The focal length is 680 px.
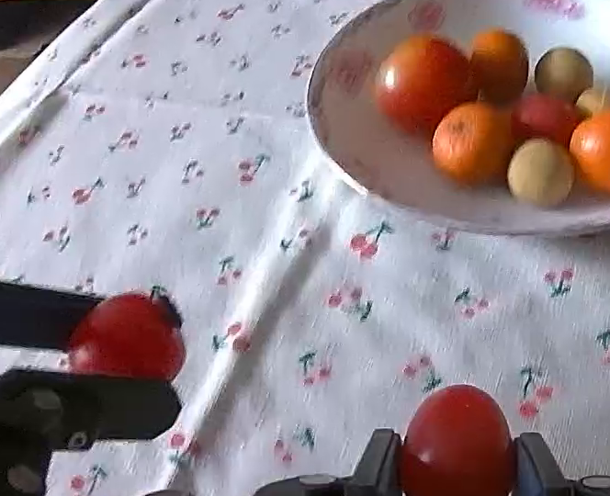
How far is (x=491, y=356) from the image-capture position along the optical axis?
0.752ft

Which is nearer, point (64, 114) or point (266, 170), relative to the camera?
point (266, 170)

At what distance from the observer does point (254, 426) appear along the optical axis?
0.766ft

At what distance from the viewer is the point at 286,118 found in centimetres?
34.0

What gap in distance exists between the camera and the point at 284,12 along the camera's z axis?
41.1cm

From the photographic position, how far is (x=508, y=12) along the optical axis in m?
0.333

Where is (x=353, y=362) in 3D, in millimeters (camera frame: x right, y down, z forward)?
(17, 41, 241)

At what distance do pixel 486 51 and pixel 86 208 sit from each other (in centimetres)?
20.4

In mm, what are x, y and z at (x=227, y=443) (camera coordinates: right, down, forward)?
(-29, 67, 232)

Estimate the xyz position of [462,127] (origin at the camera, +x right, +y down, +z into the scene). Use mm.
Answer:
(60, -47, 258)

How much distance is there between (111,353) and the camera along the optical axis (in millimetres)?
174

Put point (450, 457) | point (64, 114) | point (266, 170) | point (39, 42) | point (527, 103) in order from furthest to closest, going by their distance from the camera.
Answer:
point (39, 42) → point (64, 114) → point (266, 170) → point (527, 103) → point (450, 457)

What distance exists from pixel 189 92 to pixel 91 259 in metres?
0.118

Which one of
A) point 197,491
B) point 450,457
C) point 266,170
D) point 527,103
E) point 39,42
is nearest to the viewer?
point 450,457

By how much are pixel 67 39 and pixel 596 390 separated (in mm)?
412

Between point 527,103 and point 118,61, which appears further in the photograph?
point 118,61

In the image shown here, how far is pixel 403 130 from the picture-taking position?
298 millimetres

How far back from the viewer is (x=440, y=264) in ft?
0.854

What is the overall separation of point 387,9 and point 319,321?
0.169m

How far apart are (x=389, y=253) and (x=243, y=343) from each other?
68 millimetres

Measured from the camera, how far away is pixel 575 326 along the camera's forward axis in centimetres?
22.8

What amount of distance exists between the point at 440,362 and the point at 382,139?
0.106 meters
